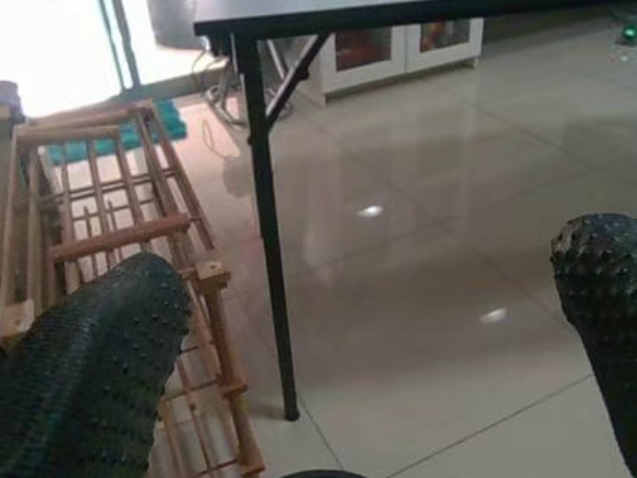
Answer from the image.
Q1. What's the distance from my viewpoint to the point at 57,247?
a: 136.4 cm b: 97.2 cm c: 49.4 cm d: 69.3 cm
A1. d

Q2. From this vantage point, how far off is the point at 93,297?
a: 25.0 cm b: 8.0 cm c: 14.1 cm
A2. b

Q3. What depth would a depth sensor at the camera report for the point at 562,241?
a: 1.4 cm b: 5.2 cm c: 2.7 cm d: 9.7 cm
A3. d

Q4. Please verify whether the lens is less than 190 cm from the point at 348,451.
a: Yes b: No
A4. a

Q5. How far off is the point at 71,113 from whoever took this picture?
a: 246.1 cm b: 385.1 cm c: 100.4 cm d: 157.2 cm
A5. c

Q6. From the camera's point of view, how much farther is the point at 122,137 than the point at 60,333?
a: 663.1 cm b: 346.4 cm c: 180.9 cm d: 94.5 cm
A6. d

